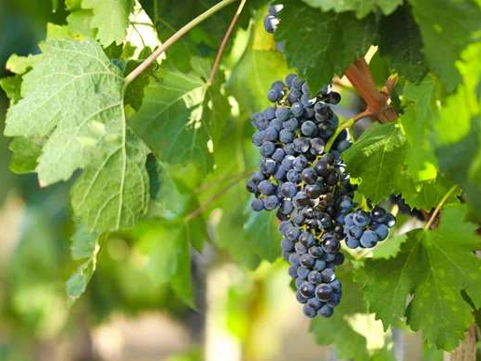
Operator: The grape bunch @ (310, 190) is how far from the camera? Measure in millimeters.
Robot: 719 mm
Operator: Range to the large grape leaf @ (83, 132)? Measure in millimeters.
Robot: 698 mm
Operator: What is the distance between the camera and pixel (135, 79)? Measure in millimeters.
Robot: 739 mm
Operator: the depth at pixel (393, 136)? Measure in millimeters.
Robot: 726 mm
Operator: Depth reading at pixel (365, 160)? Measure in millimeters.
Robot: 723 mm
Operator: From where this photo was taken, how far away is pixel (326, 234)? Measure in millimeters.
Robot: 753 mm
